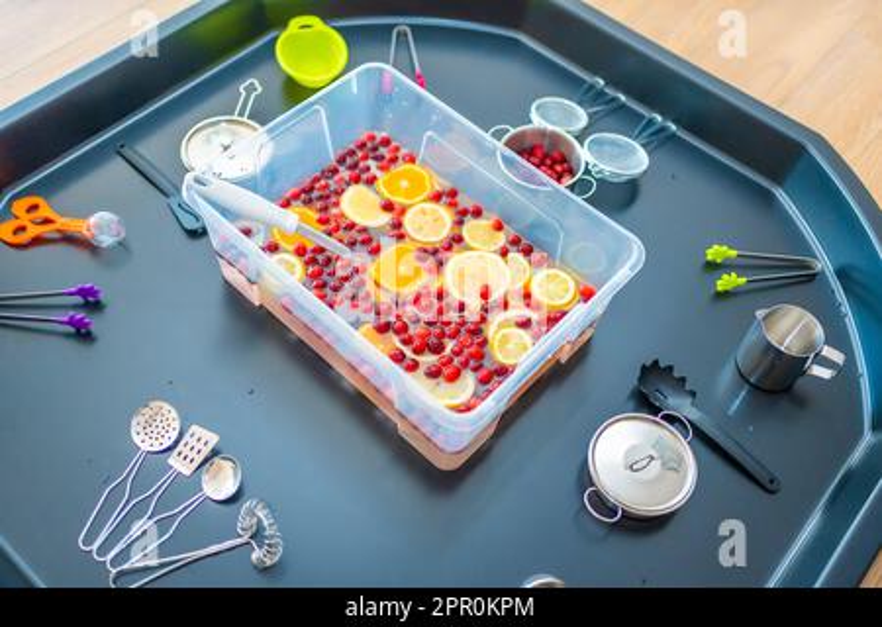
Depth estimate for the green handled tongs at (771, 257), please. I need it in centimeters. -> 133.0 centimeters.
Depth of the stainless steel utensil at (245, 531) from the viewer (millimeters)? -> 1123 millimeters.
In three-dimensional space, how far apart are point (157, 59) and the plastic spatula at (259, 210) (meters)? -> 0.289 meters.
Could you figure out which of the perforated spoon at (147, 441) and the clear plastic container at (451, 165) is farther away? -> The clear plastic container.
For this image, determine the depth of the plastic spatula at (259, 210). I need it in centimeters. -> 120.7 centimeters.
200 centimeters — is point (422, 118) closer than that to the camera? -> Yes.
